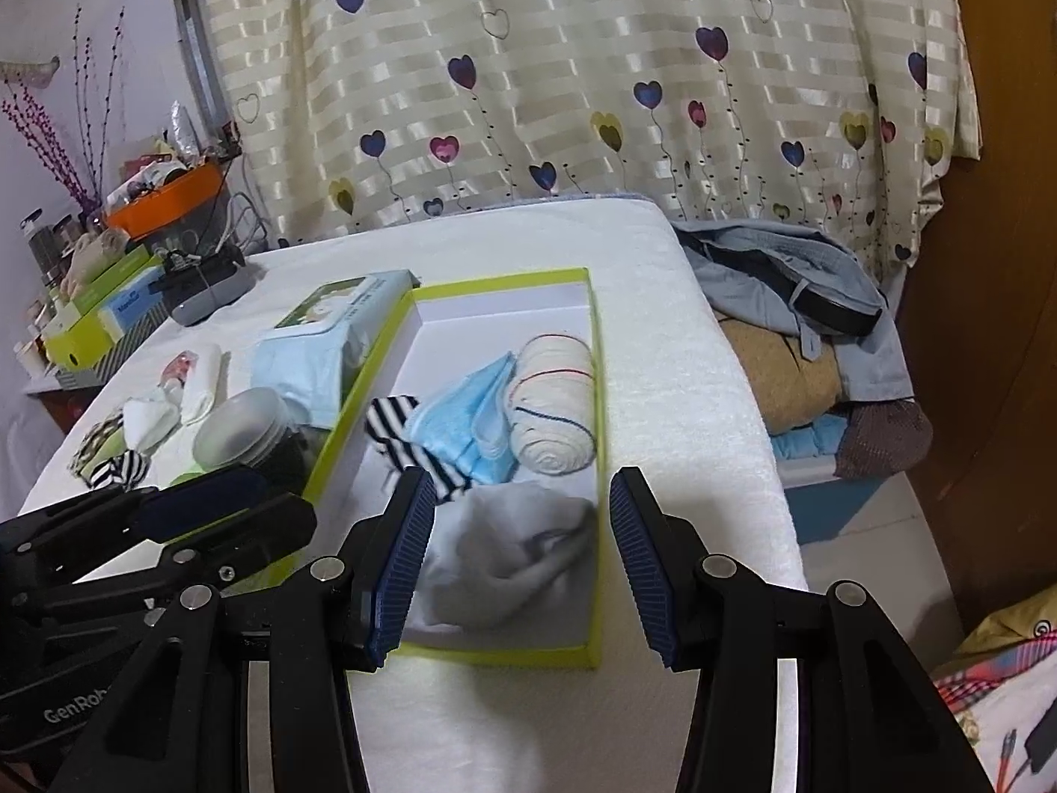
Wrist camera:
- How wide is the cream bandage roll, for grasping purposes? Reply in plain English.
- 4.3 cm
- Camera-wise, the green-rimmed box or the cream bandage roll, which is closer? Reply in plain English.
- The cream bandage roll is nearer the lens.
